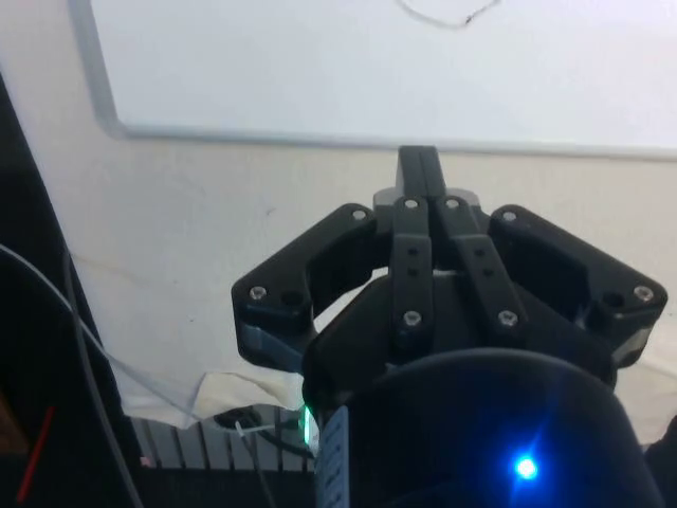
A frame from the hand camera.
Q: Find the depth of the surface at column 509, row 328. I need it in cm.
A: 13.3 cm.
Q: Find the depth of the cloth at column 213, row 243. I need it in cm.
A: 70.0 cm.
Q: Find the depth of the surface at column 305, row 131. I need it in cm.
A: 58.9 cm.
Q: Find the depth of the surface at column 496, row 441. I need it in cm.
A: 10.5 cm.
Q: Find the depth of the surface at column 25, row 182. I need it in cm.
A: 66.2 cm.
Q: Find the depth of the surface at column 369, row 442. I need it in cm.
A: 11.1 cm.
